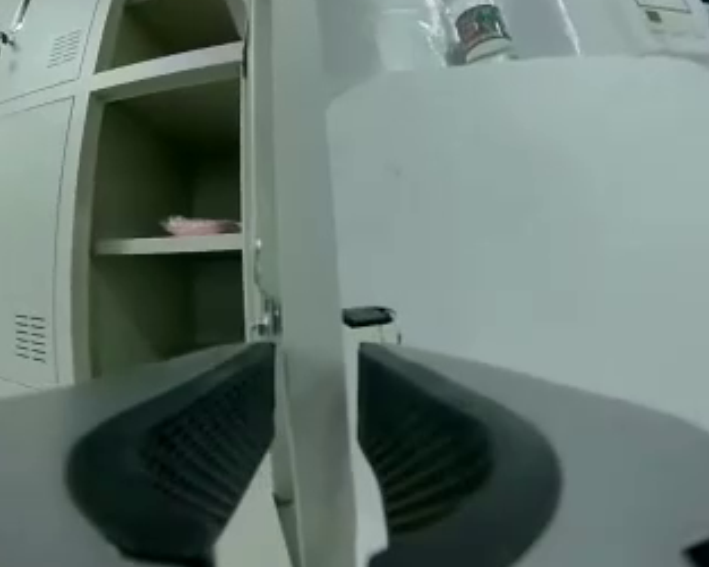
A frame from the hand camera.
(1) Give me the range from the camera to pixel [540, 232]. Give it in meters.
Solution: I'd estimate 0.281 m.
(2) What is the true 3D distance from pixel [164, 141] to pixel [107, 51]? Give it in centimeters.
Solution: Looks like 22.5 cm.
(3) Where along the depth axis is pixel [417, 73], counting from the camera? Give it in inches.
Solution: Estimated at 10.7 in.
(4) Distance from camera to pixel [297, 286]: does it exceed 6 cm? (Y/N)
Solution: Y.
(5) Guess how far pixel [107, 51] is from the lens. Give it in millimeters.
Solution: 355 mm from the camera.
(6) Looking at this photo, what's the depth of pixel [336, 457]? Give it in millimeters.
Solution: Maybe 128 mm.
